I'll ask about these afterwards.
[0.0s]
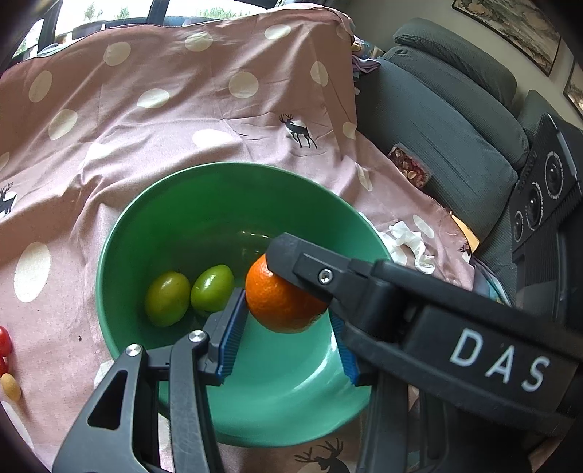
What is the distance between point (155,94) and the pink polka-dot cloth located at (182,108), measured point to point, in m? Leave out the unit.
0.076

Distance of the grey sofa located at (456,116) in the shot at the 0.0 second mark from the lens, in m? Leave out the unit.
0.482

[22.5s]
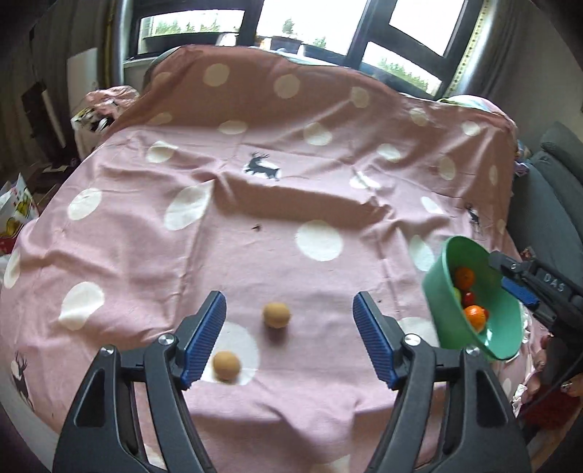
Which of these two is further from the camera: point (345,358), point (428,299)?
point (428,299)

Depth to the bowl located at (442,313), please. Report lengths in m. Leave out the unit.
0.201

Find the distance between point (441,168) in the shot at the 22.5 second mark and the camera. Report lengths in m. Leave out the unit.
0.514

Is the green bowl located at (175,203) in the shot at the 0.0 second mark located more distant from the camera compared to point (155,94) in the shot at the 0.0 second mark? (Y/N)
N

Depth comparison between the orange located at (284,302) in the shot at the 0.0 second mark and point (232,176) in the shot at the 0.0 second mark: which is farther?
point (232,176) in the shot at the 0.0 second mark

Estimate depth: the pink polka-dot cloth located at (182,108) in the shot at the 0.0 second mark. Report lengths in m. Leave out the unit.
0.342

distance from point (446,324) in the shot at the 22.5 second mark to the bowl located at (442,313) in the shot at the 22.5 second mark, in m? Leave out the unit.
0.014

